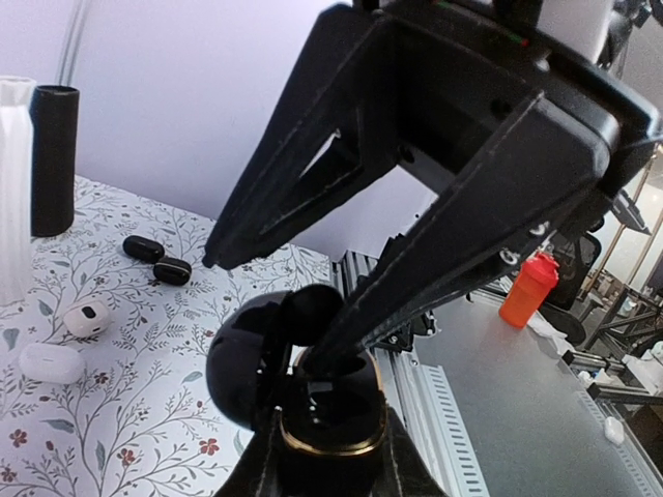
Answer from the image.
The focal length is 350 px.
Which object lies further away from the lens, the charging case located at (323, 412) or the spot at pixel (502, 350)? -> Probably the spot at pixel (502, 350).
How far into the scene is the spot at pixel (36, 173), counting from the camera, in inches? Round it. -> Looks like 14 inches.
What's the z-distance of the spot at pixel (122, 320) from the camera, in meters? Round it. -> 0.35 meters, roughly.
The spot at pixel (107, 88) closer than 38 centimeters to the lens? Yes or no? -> no
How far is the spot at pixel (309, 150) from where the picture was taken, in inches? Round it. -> Approximately 4 inches.
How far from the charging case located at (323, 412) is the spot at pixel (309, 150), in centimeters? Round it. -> About 6 centimeters apart.
